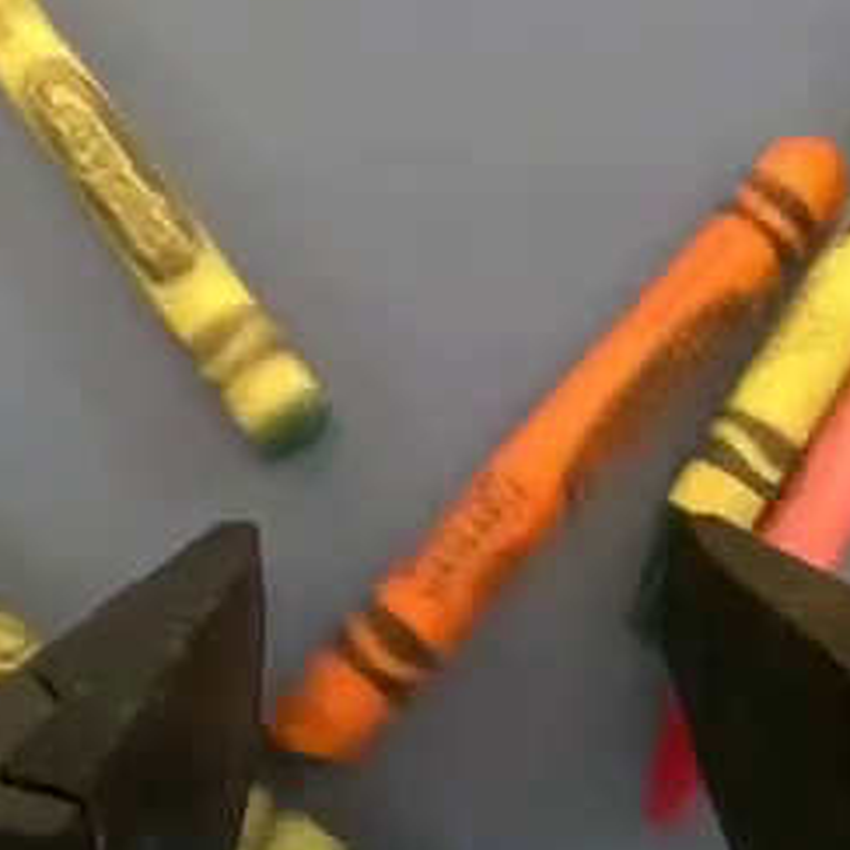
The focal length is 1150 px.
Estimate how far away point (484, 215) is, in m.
0.125
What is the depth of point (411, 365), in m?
0.120
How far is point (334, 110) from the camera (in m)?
0.128
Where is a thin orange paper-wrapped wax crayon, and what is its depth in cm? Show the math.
Location: (571, 445)
Edge pixels: (292, 754), (837, 152)
Span in the image = √((837 − 292)² + (754 − 152)²) = 812 px
Actual span ≈ 8.4 cm
Depth = focal length × actual span ÷ span in the image = 1150 × 8.4 ÷ 812 = 11.9 cm
